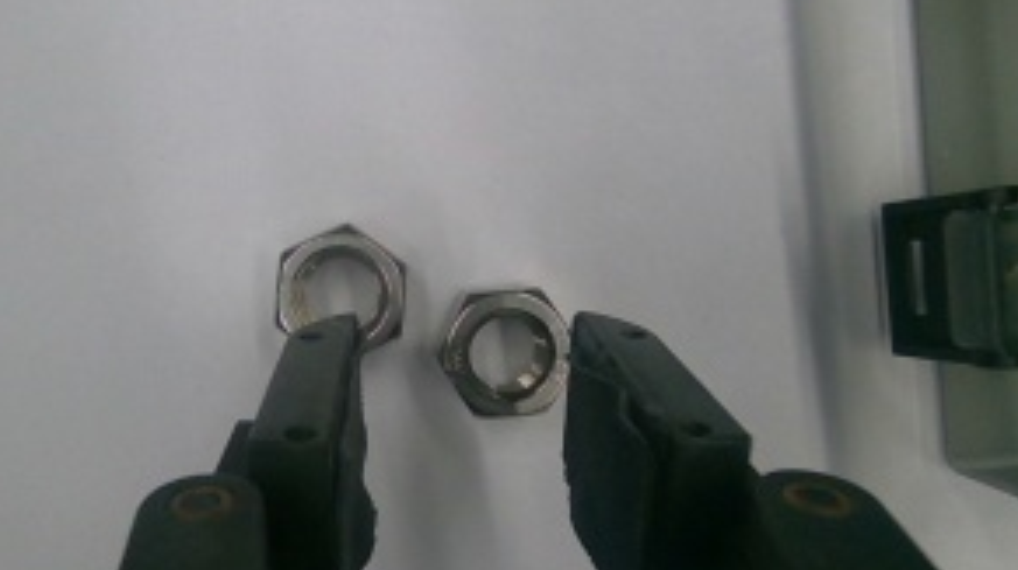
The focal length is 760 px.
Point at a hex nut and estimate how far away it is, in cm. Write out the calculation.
Position in the image: (522, 396)
Edge pixels: (503, 291), (503, 414)
Size in the image = 414 - 291 = 123 px
Real size ≈ 2.0 cm
Distance = focal length · real size / size in the image = 760 · 2.0 / 123 = 12.4 cm
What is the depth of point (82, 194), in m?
0.131
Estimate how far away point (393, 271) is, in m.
0.123
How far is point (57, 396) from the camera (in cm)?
13.4
